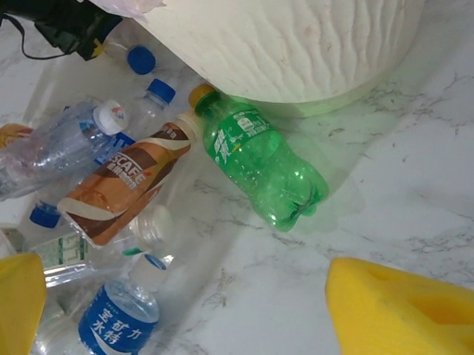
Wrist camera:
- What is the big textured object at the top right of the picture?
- A white, round container
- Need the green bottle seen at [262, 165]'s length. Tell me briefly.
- The longest visible dimension of the green bottle seen at [262, 165] is 14.6 centimeters.
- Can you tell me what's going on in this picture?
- Several plastic drink bottles lie on a white marble-patterned surface beside a large white container, with yellow gripper fingers at the bottom edge.
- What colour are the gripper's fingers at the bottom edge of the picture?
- Yellow
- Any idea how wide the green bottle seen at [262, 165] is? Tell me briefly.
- In reality, the green bottle seen at [262, 165] is 5.8 centimeters wide.
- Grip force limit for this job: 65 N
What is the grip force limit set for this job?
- 65 N
